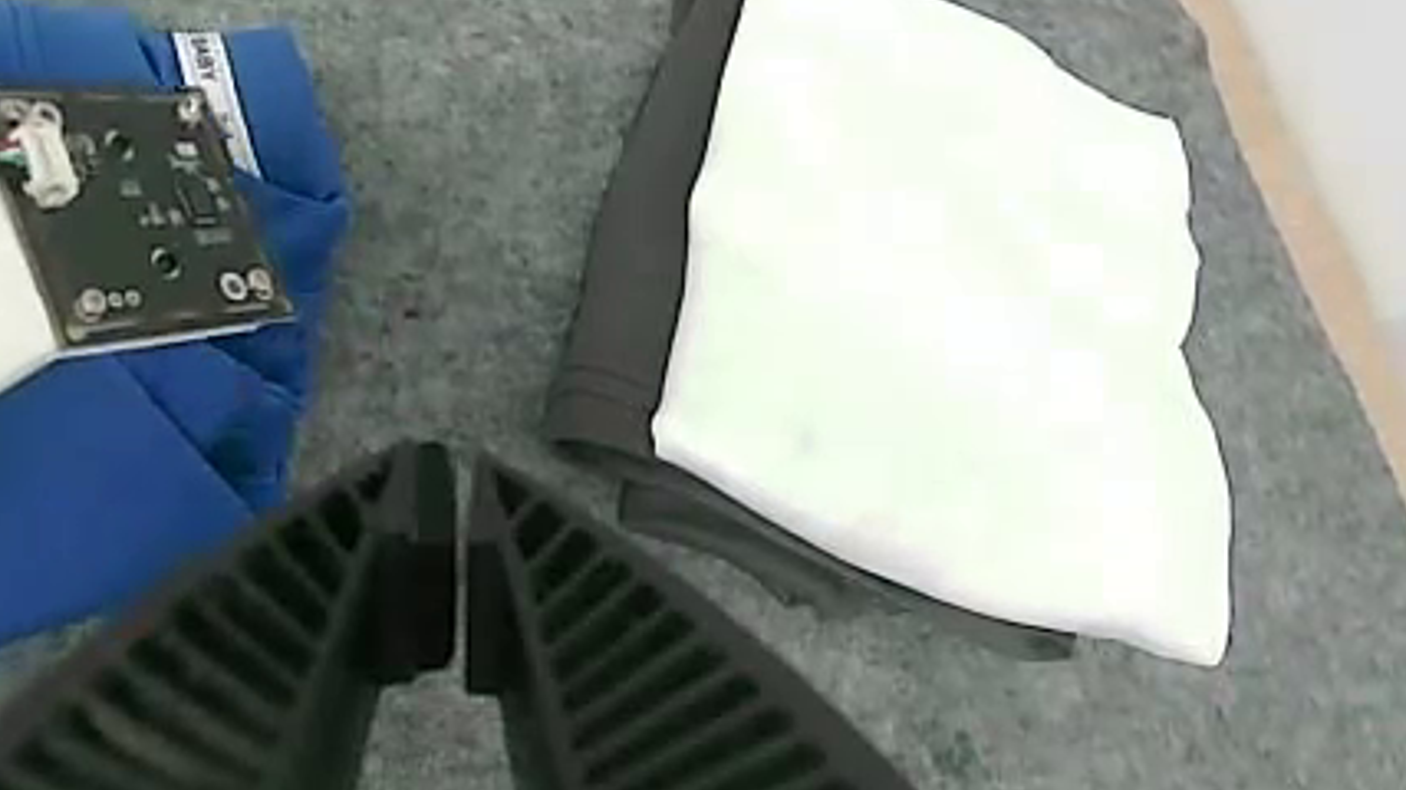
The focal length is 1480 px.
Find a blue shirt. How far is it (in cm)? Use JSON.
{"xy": [100, 478], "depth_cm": 28.7}
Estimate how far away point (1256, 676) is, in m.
0.418
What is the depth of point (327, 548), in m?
0.118
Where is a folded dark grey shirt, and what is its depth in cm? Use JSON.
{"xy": [623, 281], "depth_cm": 36.7}
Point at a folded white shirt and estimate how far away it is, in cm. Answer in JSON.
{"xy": [920, 281], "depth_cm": 37.7}
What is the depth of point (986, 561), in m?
0.345
